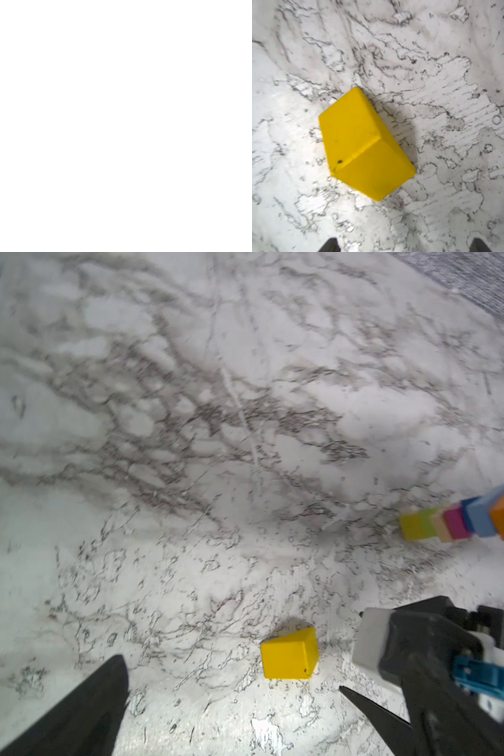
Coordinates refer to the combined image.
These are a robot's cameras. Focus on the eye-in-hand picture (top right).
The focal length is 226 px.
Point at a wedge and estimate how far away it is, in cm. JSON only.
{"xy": [363, 143], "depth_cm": 10.4}
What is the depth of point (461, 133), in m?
0.130
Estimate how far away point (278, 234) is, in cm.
13.6
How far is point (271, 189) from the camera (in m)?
0.134
